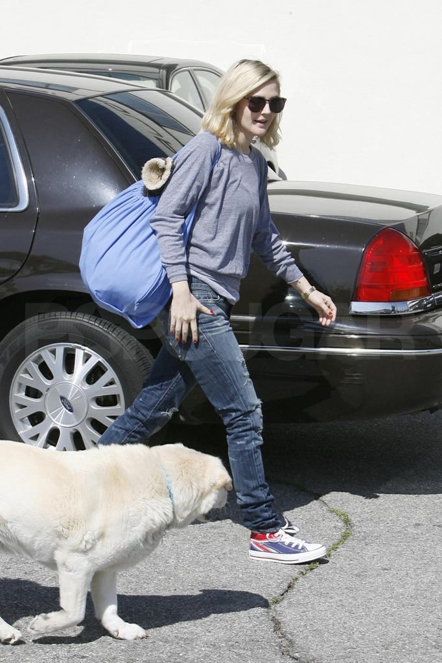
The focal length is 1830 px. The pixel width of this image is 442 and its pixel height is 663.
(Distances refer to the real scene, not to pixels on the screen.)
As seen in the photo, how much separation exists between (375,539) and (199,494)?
1.89m

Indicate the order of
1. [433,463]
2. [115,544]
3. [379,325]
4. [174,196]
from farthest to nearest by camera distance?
[433,463] > [379,325] > [174,196] > [115,544]

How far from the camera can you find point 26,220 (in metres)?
8.02

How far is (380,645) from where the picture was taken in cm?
589

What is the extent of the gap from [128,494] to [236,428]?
141cm

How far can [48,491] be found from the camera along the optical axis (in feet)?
17.6

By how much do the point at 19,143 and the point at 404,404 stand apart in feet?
6.86

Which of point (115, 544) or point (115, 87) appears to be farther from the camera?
point (115, 87)

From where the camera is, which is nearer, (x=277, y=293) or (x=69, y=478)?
(x=69, y=478)

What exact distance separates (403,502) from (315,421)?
0.68 meters

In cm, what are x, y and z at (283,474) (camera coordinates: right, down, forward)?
(30, 70, 888)

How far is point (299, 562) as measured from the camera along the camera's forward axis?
23.2 feet

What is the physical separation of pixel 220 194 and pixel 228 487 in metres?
1.22

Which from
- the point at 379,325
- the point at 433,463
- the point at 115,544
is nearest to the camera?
the point at 115,544

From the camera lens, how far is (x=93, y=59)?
16562 mm

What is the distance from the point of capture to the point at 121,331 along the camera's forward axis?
26.0ft

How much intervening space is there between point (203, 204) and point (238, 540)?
1615 mm

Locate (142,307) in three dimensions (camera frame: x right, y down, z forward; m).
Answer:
(-0.28, -0.09, 6.62)

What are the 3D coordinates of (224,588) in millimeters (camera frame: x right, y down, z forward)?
(13, 940, 6687)

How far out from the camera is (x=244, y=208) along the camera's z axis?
6.71 m

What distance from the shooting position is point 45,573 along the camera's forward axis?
6.85 meters

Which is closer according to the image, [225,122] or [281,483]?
[225,122]

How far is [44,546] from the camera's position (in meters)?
5.38
